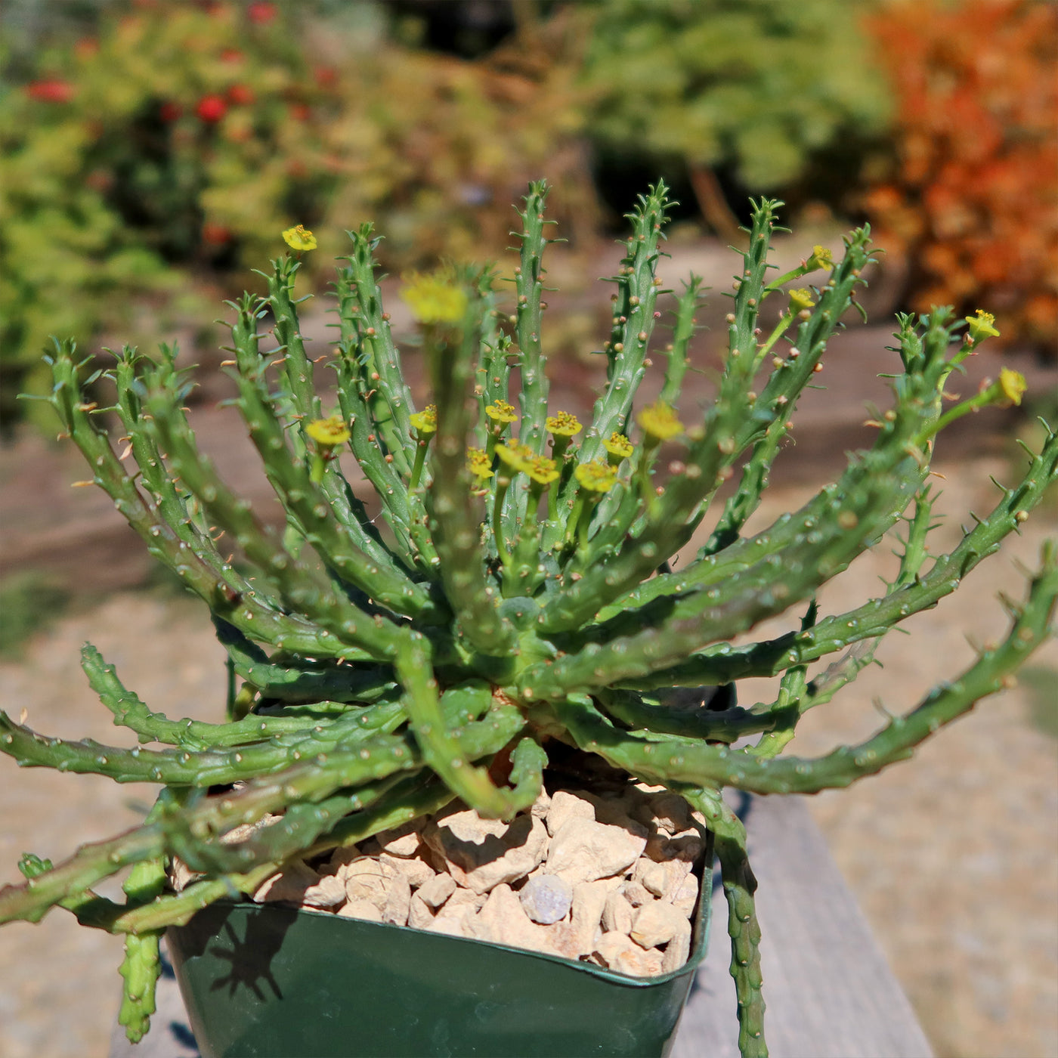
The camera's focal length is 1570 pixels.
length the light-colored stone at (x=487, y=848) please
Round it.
About 0.02 m.
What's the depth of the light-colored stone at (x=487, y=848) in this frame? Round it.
Somewhere near 0.30 m.
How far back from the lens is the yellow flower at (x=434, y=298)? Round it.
It's 0.23 m away.
